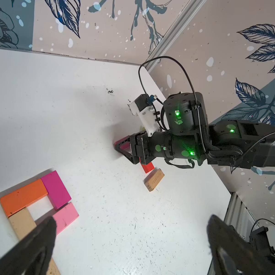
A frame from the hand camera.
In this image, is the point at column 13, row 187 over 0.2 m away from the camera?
yes

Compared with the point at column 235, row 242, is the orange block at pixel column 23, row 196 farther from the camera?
yes

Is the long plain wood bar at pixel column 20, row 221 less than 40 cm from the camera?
yes

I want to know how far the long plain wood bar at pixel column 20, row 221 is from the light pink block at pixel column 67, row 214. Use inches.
2.7 in

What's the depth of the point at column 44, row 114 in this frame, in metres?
0.344 m

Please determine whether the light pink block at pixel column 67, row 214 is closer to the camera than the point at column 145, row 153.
yes

